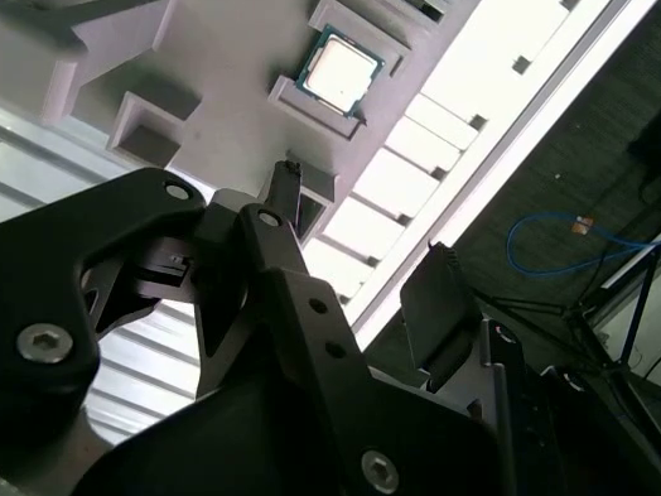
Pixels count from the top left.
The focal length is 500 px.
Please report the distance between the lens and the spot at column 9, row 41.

approx. 151 mm

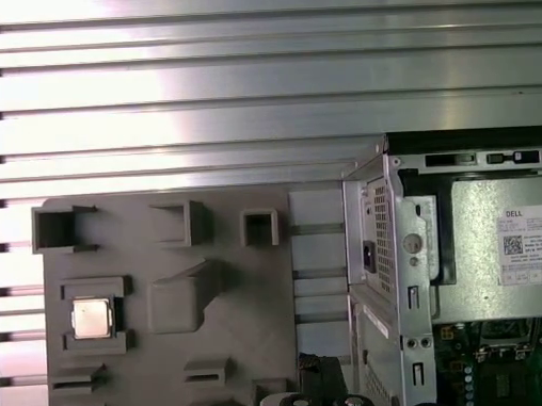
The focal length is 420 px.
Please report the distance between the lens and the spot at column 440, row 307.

approx. 219 mm

